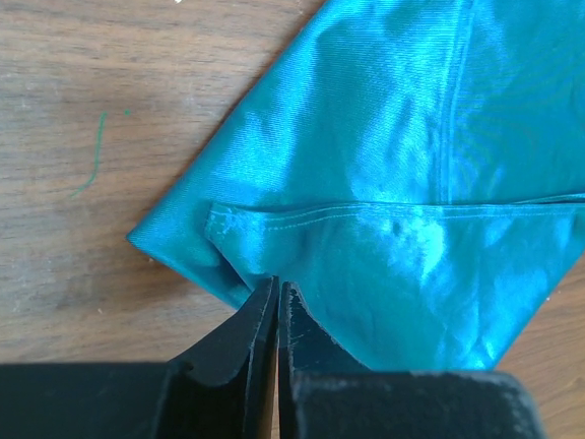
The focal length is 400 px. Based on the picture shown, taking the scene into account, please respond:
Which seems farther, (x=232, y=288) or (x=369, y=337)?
(x=369, y=337)

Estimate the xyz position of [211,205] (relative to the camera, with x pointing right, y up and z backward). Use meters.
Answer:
(-0.034, 0.006, -0.166)

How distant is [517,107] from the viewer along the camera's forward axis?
0.219 m

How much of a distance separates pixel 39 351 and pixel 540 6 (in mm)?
293

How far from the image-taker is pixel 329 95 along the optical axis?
174mm

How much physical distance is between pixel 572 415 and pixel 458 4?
1.112 feet

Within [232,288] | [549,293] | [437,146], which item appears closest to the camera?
[232,288]

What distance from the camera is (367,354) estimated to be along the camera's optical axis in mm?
215

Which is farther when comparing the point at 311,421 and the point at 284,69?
the point at 284,69

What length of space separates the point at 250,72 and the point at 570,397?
35.6 cm

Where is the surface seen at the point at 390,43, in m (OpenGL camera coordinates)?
(0.044, 0.080, -0.178)

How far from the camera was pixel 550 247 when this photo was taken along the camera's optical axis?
0.824ft

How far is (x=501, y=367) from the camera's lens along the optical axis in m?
0.271

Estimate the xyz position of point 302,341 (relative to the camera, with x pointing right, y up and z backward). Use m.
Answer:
(0.002, -0.027, -0.088)

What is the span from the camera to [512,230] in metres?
0.240

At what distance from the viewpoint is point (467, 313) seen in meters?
0.238

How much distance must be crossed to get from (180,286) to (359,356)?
0.104 meters

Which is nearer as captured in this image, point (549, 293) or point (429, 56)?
point (429, 56)

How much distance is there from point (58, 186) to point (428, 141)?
168mm

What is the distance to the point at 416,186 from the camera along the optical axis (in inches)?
8.10

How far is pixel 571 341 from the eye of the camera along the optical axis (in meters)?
0.296

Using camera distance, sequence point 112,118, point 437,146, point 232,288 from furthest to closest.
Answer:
point 437,146
point 232,288
point 112,118

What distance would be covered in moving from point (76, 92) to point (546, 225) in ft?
0.874
